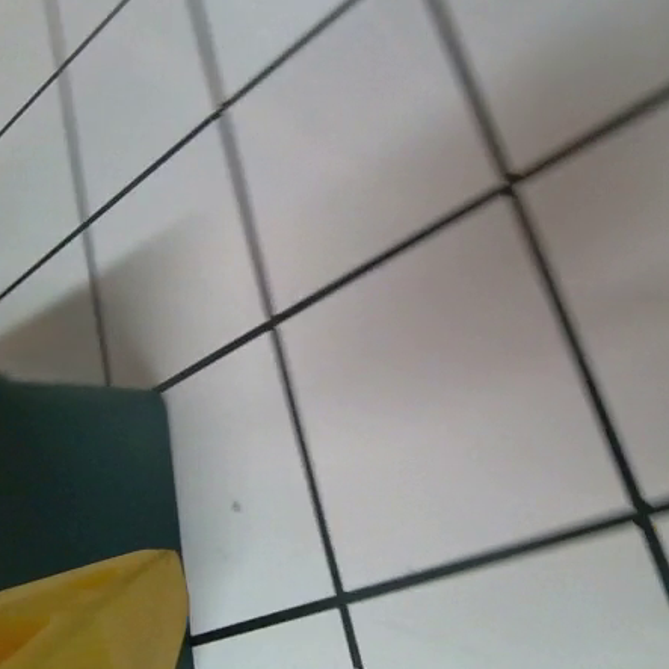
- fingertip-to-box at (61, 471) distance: 16.0 centimeters
